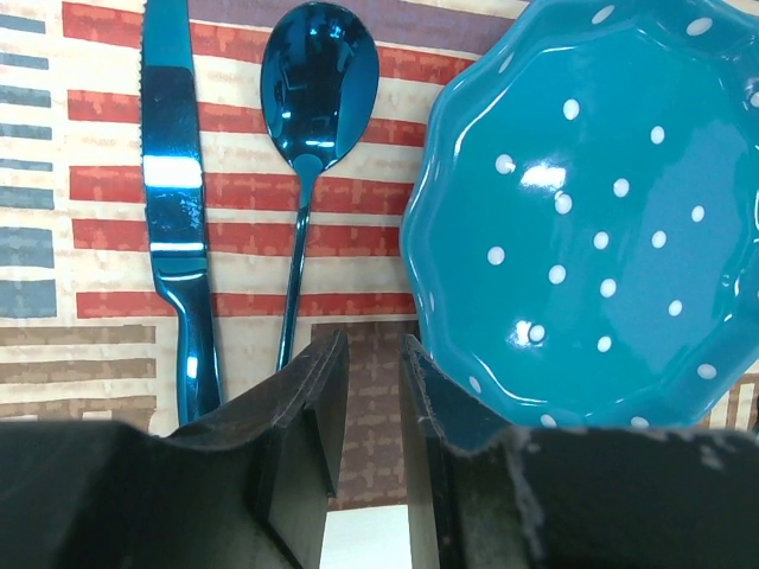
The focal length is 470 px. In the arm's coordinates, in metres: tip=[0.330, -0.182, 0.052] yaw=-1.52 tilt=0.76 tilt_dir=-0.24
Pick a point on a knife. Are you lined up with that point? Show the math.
Knife: pixel (172, 166)
Going straight down, the gripper lands at: (348, 311)
Gap right in the picture ≈ -0.062 m
Gap up in the picture ≈ 0.055 m
Picture right, in the arm's axes = (cos(yaw), sin(yaw)) = (cos(-1.52), sin(-1.52)) = (0.051, -0.999)
Picture up, in the arm's axes = (-sin(yaw), cos(yaw)) = (0.999, 0.051)
Move = gap right × picture right + gap up × picture up = -0.062 × (0.051, -0.999) + 0.055 × (0.999, 0.051) = (0.052, 0.065) m
Target = tip + move = (0.330, -0.182) + (0.052, 0.065) = (0.382, -0.117) m
Distance to move = √(0.052² + 0.065²) = 0.083 m
Lined up (within 0.02 m)? 0.083 ≥ 0.02, so no
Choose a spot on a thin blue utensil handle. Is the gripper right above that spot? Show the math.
Thin blue utensil handle: pixel (187, 291)
Going straight down, the gripper lands at: (348, 311)
Gap right in the picture ≈ -0.060 m
Gap up in the picture ≈ 0.011 m
Picture right, in the arm's axes = (cos(yaw), sin(yaw)) = (cos(-1.52), sin(-1.52)) = (0.051, -0.999)
Picture up, in the arm's axes = (-sin(yaw), cos(yaw)) = (0.999, 0.051)
Move = gap right × picture right + gap up × picture up = -0.060 × (0.051, -0.999) + 0.011 × (0.999, 0.051) = (0.008, 0.061) m
Target = tip + move = (0.330, -0.182) + (0.008, 0.061) = (0.338, -0.121) m
Distance to move = √(0.008² + 0.061²) = 0.062 m
Lined up (within 0.02 m)? 0.062 ≥ 0.02, so no
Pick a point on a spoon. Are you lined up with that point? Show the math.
Spoon: pixel (320, 70)
Going straight down, the gripper lands at: (348, 311)
Gap right in the picture ≈ -0.013 m
Gap up in the picture ≈ 0.085 m
Picture right, in the arm's axes = (cos(yaw), sin(yaw)) = (cos(-1.52), sin(-1.52)) = (0.051, -0.999)
Picture up, in the arm's axes = (-sin(yaw), cos(yaw)) = (0.999, 0.051)
Move = gap right × picture right + gap up × picture up = -0.013 × (0.051, -0.999) + 0.085 × (0.999, 0.051) = (0.084, 0.017) m
Target = tip + move = (0.330, -0.182) + (0.084, 0.017) = (0.414, -0.165) m
Distance to move = √(0.084² + 0.017²) = 0.086 m
Lined up (within 0.02 m)? 0.086 ≥ 0.02, so no
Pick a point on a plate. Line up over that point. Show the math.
Plate: pixel (581, 228)
Going straight down, the gripper lands at: (348, 311)
Gap right in the picture ≈ 0.102 m
Gap up in the picture ≈ 0.034 m
Picture right, in the arm's axes = (cos(yaw), sin(yaw)) = (cos(-1.52), sin(-1.52)) = (0.051, -0.999)
Picture up, in the arm's axes = (-sin(yaw), cos(yaw)) = (0.999, 0.051)
Move = gap right × picture right + gap up × picture up = 0.102 × (0.051, -0.999) + 0.034 × (0.999, 0.051) = (0.039, -0.100) m
Target = tip + move = (0.330, -0.182) + (0.039, -0.100) = (0.369, -0.282) m
Distance to move = √(0.039² + (-0.100)²) = 0.107 m
Lined up before the move (within 0.02 m)? 0.107 ≥ 0.02, so no
